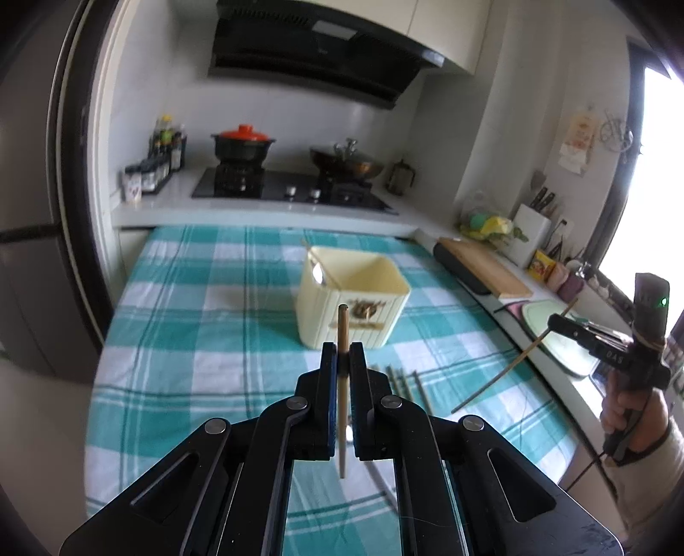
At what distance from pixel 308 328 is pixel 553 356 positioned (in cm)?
56.0

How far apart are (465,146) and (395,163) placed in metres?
0.491

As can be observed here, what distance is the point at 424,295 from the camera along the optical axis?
66.8 centimetres

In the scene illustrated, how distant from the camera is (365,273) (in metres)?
0.512

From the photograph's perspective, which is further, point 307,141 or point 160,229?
point 307,141

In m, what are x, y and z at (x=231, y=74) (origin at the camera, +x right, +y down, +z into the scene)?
(-0.451, -0.871, 0.778)

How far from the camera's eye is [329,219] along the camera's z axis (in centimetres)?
81.3

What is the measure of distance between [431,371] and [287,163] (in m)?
1.136

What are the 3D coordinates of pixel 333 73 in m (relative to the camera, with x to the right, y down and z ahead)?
(-0.029, -0.906, 0.877)

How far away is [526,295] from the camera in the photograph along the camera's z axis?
675mm

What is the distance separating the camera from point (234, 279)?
53.3 centimetres

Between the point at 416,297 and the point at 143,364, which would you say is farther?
the point at 416,297

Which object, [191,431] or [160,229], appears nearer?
[191,431]

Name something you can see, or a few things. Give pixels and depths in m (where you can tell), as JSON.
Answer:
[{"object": "chopstick", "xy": [342, 385]}, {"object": "cream holder", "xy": [353, 295], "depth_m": 0.381}]

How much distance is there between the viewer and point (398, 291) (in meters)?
0.448

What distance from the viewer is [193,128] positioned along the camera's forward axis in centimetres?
91.3

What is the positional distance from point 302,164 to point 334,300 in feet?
3.471

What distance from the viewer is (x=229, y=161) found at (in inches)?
32.55
